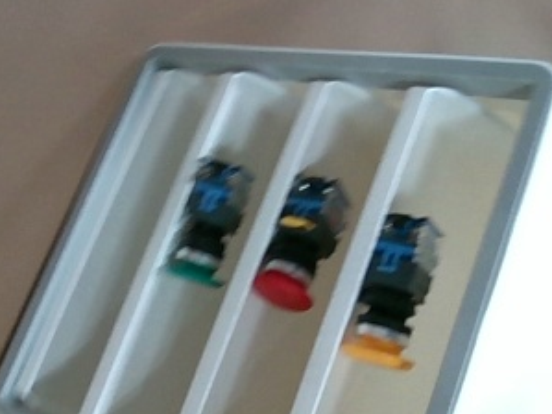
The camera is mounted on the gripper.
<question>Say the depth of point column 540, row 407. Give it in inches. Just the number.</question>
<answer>19.3</answer>
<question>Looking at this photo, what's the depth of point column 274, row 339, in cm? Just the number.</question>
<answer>42.1</answer>
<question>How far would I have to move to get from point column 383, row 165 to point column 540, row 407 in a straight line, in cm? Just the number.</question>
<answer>21.8</answer>
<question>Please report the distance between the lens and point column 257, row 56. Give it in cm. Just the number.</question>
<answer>46.8</answer>
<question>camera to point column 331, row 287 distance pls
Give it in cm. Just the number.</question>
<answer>41.7</answer>
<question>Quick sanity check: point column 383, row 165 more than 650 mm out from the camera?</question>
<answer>No</answer>
